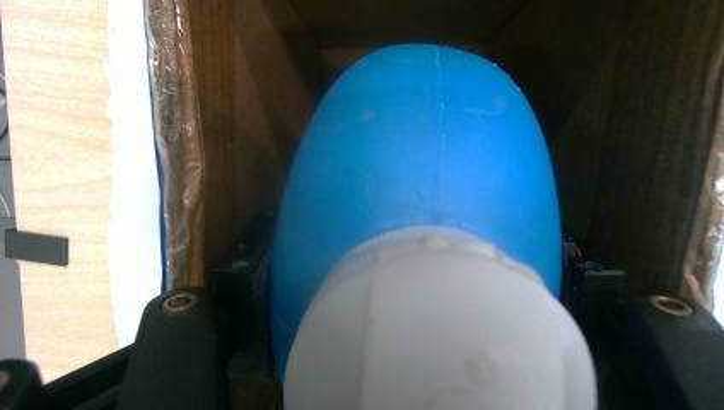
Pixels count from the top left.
Going straight from the white cap at pixel x=436, y=342 to the spot at x=60, y=275 covers 29.7 cm.
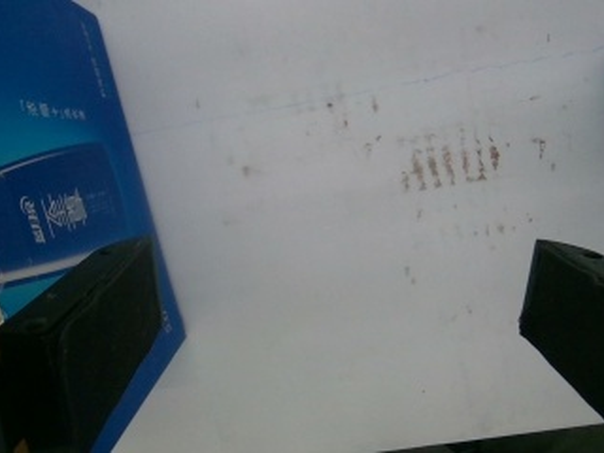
Going straight from the box at pixel x=40, y=178 to the spot at x=284, y=108 covers 16.2 cm.
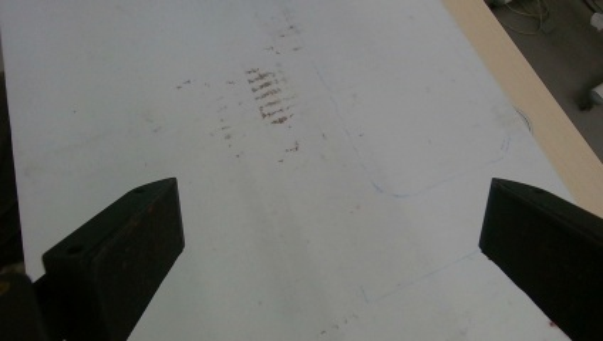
Going straight from the spot at x=128, y=215 to the spot at x=535, y=27 covers 181.1 cm.
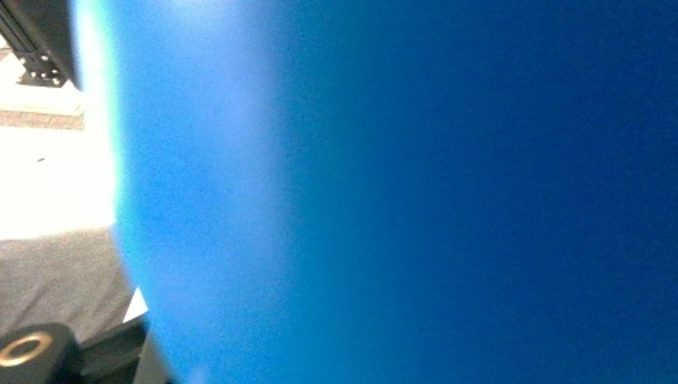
Going straight from the spot at x=24, y=111 to the spot at x=66, y=128 covers 13.3 cm.
